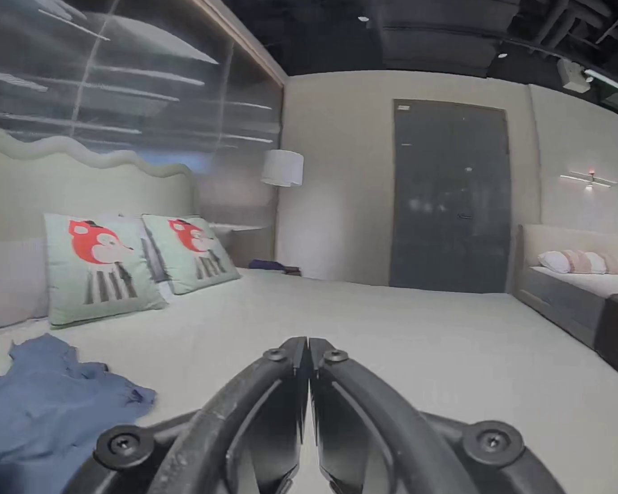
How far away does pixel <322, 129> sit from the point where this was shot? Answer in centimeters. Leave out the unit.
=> 286.1
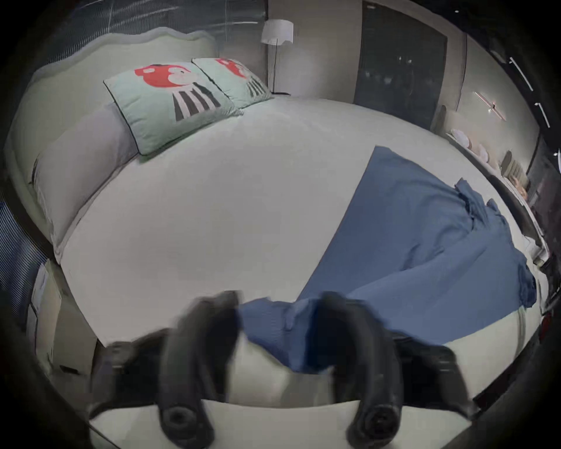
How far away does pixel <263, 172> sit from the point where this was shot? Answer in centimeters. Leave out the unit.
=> 25.2
